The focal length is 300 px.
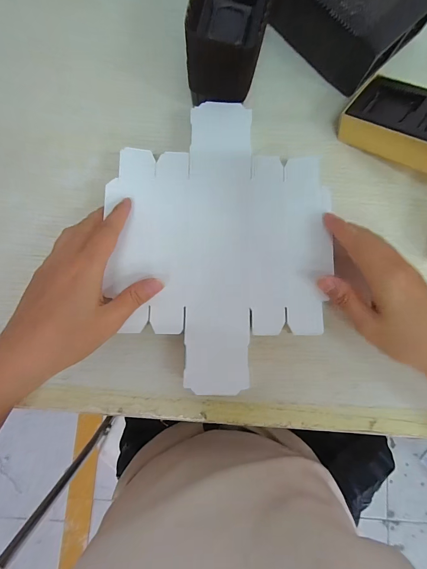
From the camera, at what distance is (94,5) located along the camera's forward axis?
32.4cm

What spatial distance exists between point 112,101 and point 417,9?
0.29 meters

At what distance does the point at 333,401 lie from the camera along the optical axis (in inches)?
10.60

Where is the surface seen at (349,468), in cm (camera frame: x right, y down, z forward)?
(18.2, 24.7, 40.4)

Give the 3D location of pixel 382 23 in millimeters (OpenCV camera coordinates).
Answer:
(143, -221, 255)

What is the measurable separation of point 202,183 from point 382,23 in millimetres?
202

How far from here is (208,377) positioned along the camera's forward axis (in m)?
0.24

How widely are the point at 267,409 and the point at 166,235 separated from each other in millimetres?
178

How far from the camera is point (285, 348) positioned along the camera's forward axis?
275 mm

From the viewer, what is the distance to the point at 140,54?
1.016ft

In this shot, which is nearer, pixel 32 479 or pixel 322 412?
pixel 322 412

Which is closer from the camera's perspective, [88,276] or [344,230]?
[88,276]

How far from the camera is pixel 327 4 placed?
10.18 inches

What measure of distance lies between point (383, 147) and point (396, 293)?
14.8cm

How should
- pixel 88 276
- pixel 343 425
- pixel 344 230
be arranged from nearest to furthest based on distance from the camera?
pixel 88 276, pixel 344 230, pixel 343 425

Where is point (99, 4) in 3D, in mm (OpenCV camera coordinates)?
(-122, -299, 323)

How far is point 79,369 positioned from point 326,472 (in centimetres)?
30.1

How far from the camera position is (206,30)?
0.785 ft

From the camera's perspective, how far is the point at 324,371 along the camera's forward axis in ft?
0.89

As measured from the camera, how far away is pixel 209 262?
263mm

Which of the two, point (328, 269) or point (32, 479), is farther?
point (32, 479)

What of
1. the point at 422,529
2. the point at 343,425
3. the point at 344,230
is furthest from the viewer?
the point at 422,529

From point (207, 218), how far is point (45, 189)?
163 millimetres
